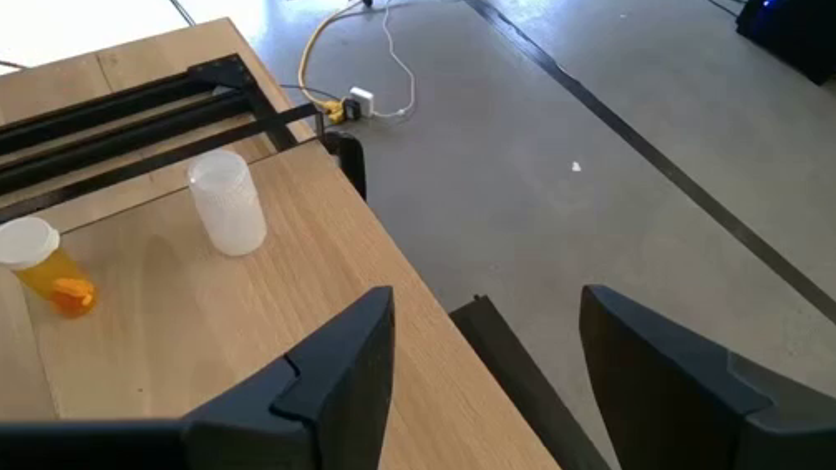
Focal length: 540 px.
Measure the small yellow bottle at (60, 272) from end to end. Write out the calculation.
True size ≈ 6.2 cm
Edge pixels: (0, 225), (95, 300)
Size in pixels = √((95 - 0)² + (300 - 225)²) = 121 px
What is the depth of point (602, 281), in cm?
155.2
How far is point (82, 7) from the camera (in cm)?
205.2
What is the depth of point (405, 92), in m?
1.964
